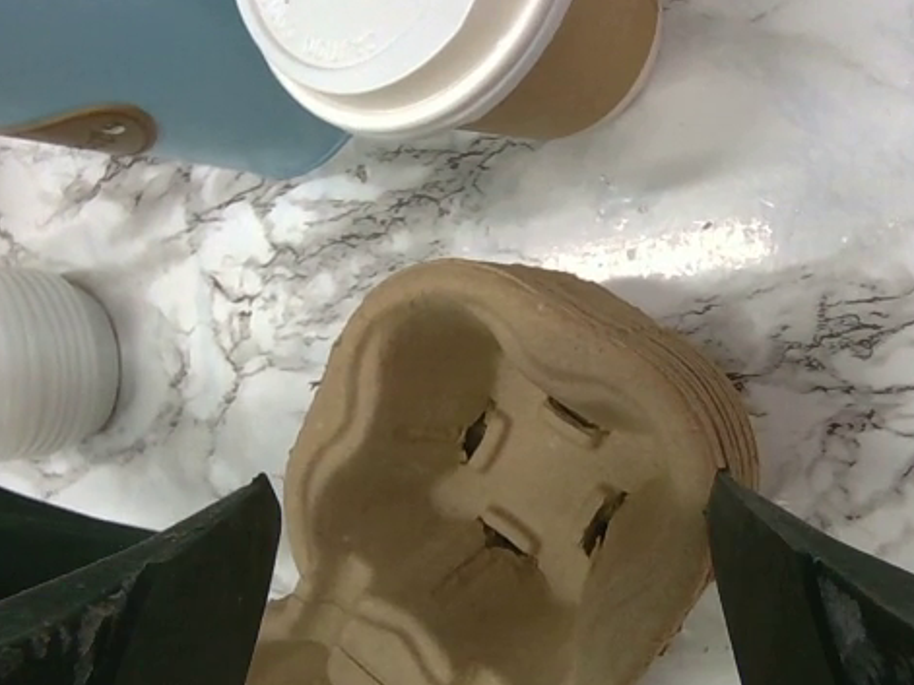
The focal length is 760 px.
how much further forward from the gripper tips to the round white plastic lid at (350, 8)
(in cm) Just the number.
8.5

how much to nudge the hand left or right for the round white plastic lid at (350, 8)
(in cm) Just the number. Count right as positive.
-2.9

